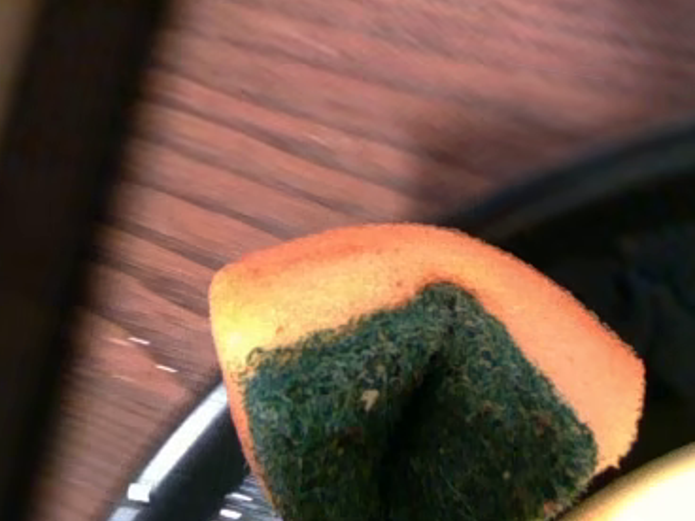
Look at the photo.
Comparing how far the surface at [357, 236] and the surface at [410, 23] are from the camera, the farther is the surface at [410, 23].
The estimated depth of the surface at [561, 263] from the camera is 117 millimetres.
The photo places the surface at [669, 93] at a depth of 123 millimetres.
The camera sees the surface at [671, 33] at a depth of 124 millimetres.
